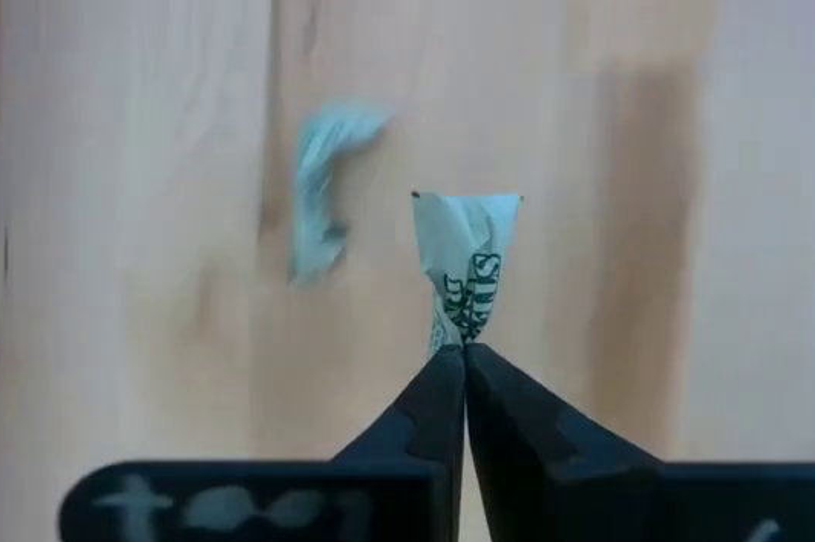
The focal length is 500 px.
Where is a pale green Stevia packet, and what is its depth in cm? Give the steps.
Pixel: (466, 224)
Opposite edges: (467, 196), (467, 342)
Apparent size = 342 - 196 = 146 px
Actual size ≈ 3.0 cm
Depth = focal length * actual size / apparent size = 500 * 3.0 / 146 = 10.3 cm
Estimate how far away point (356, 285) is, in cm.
15.4
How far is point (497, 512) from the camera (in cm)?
8.0
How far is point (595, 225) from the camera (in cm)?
14.8
